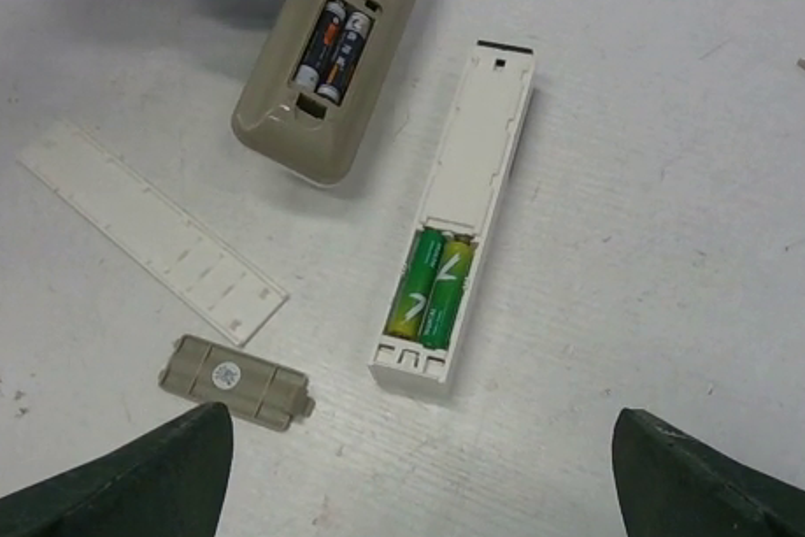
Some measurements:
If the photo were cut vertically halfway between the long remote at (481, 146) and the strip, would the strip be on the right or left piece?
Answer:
left
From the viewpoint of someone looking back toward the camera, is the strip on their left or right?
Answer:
right
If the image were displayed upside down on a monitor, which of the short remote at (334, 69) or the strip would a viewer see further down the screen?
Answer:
the short remote
